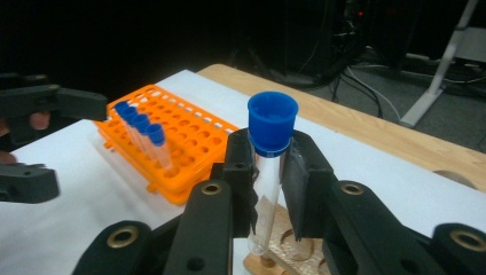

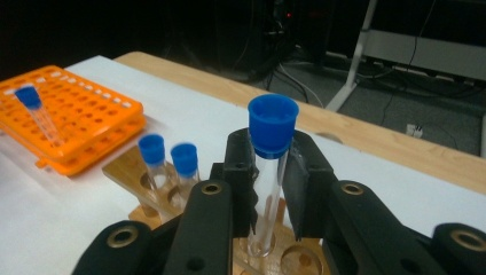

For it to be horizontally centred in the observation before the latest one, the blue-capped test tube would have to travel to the right.
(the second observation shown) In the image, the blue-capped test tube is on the left.
